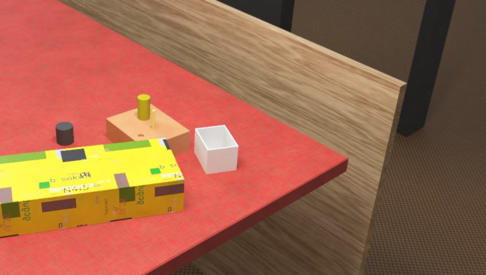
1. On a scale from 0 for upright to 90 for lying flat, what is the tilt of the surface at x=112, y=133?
0 degrees
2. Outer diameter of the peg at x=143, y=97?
2.1 cm
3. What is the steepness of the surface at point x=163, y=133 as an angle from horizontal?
0 degrees
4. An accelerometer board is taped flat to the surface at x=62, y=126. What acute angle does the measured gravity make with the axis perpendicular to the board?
1 degree
